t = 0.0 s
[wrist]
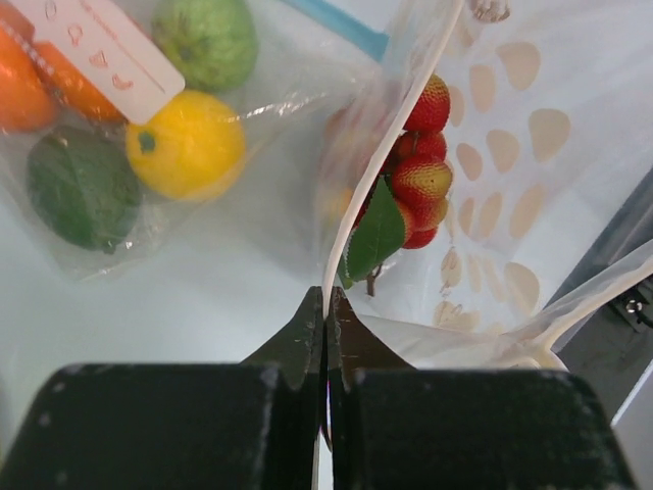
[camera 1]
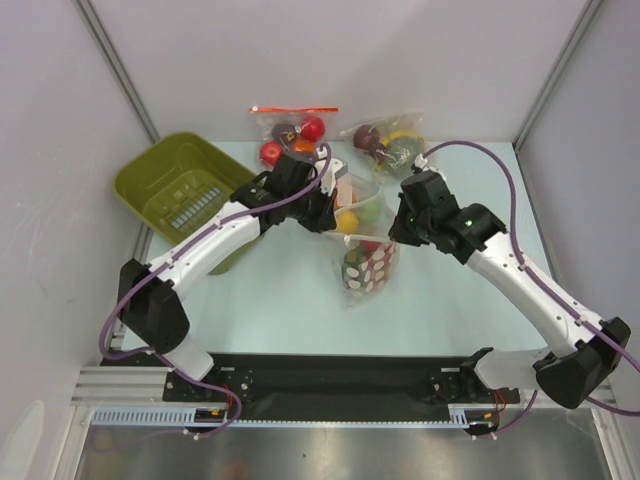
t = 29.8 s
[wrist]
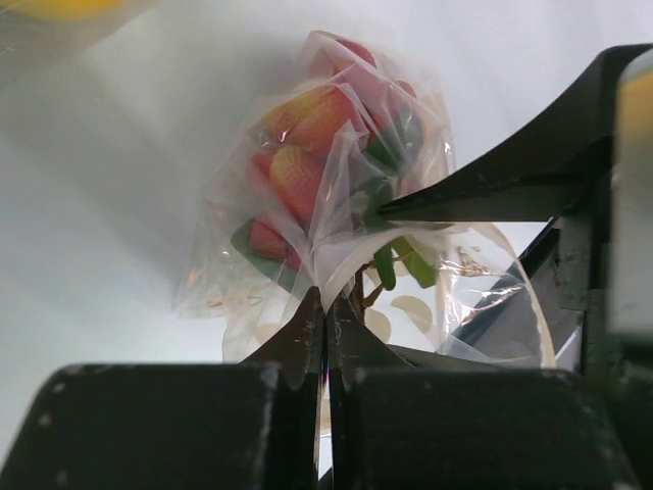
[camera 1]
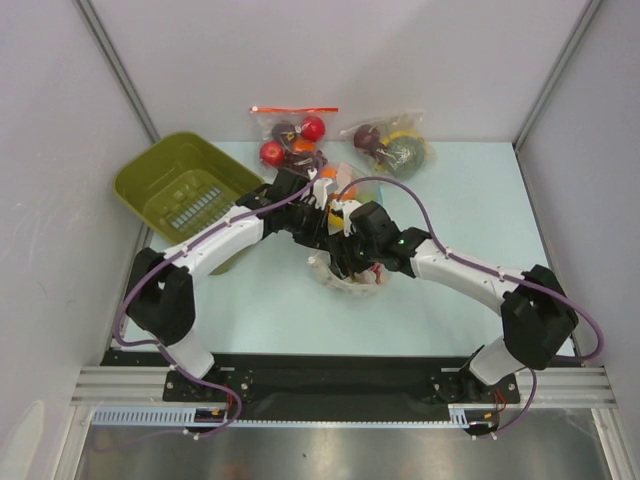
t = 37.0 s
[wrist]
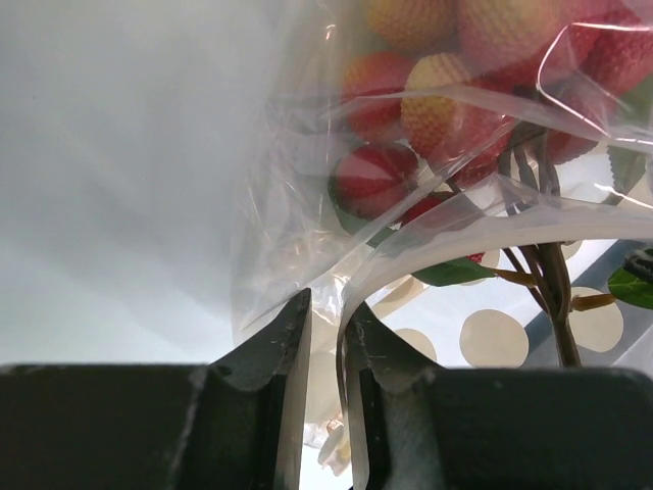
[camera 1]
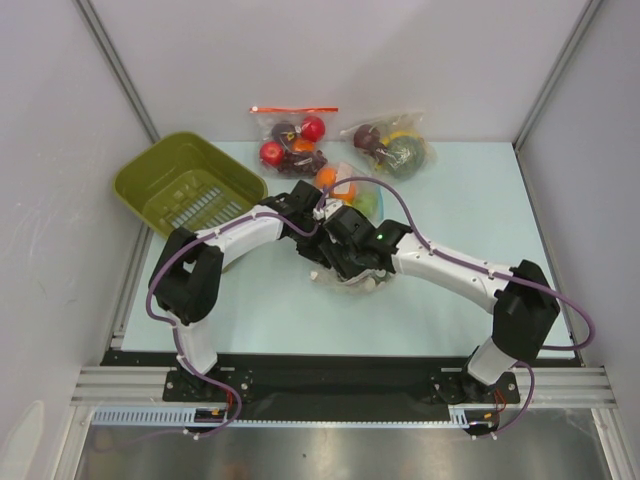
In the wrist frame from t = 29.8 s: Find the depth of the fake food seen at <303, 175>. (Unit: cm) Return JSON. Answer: {"result_cm": 16.8}
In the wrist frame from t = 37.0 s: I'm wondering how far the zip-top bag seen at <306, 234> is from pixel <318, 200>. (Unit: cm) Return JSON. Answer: {"result_cm": 1.7}
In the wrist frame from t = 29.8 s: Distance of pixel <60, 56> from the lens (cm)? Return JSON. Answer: {"result_cm": 18.6}
